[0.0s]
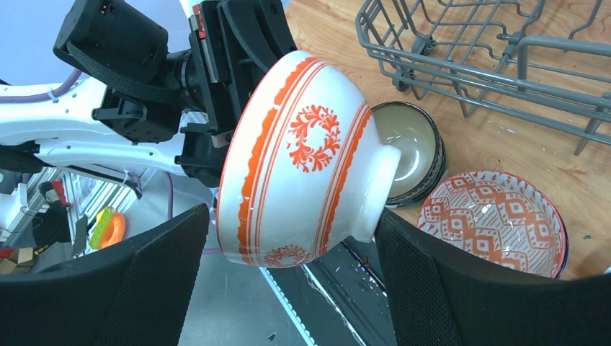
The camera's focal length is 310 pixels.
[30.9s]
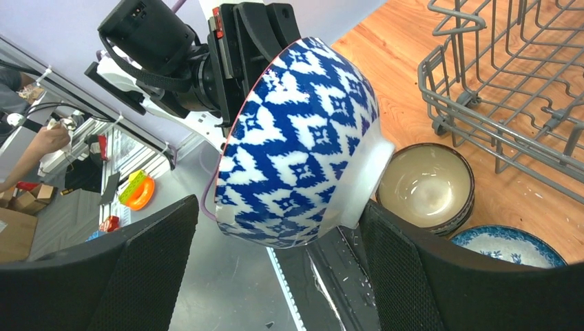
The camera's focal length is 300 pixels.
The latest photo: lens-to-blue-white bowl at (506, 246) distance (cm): 32.1
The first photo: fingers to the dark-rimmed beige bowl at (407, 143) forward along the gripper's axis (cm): 18.3
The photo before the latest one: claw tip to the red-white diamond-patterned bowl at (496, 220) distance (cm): 24.9
